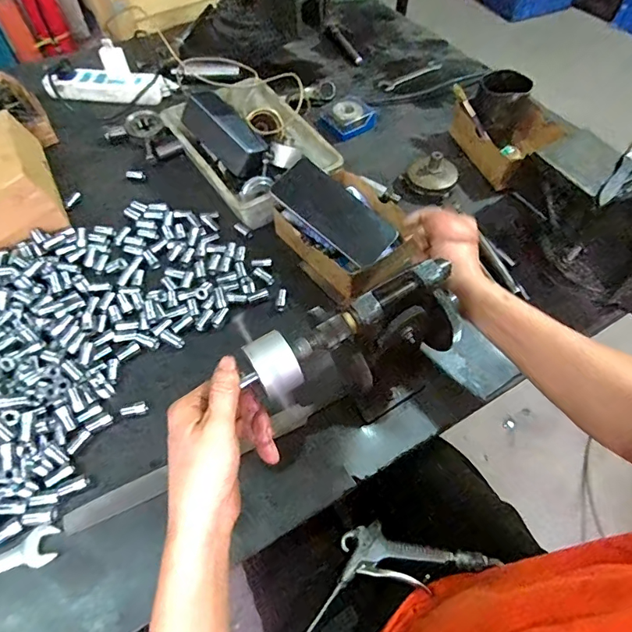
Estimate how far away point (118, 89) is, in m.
0.766
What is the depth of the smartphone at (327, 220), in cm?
57.8
